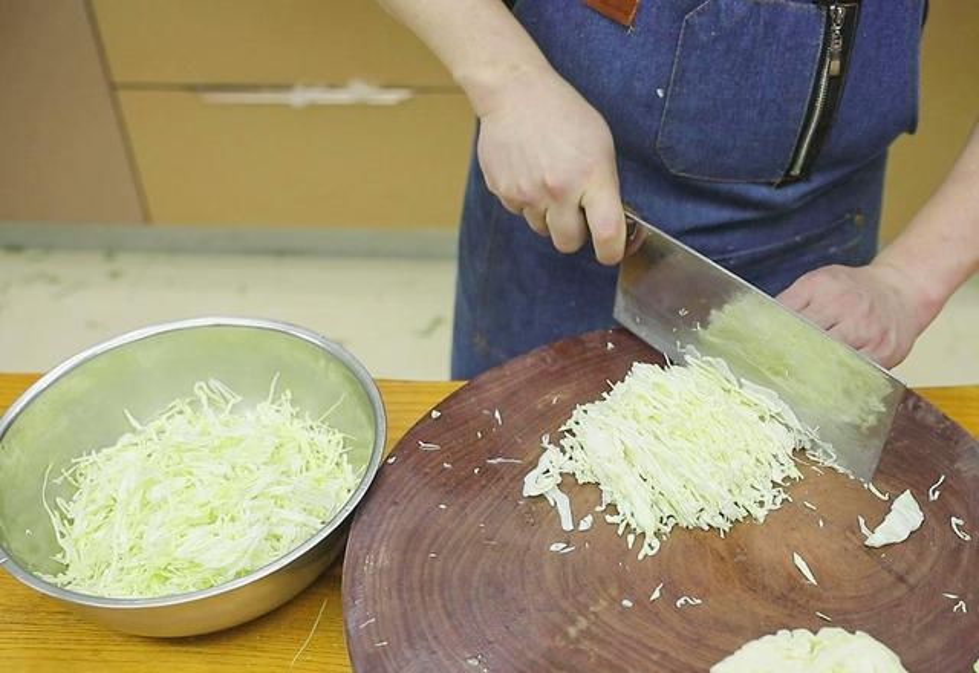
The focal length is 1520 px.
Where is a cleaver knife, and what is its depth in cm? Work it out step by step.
Location: (754, 344)
Endpoints: (626, 256), (889, 430)
Apparent span = √((889 − 626)² + (430 − 256)²) = 315 px
Actual span ≈ 20.0 cm
Depth = focal length × actual span ÷ apparent span = 1520 × 20.0 ÷ 315 = 96.5 cm
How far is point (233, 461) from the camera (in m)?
0.944
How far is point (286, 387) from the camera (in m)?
1.011
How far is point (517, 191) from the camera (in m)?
0.980
